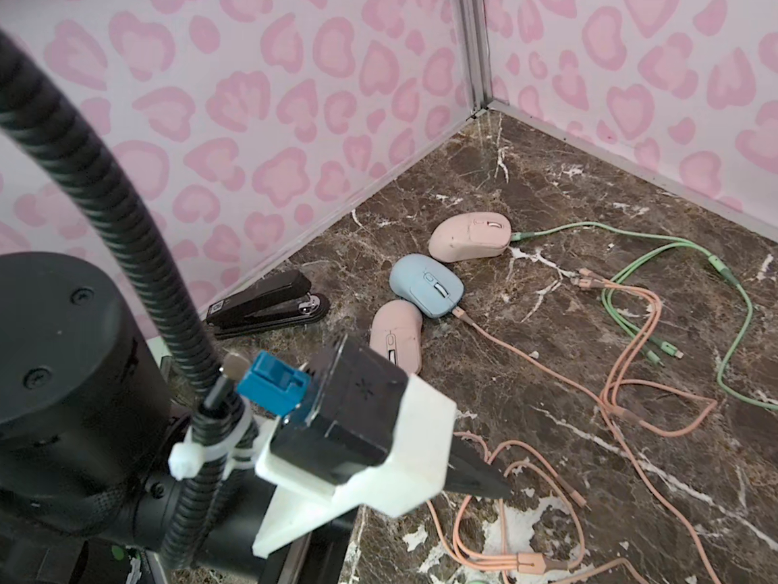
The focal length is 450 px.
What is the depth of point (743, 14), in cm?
45.3
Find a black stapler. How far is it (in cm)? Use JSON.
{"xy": [279, 302], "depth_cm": 56.7}
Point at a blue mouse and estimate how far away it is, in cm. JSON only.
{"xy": [422, 283], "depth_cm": 54.7}
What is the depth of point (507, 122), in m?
0.743
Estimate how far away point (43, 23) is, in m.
0.448
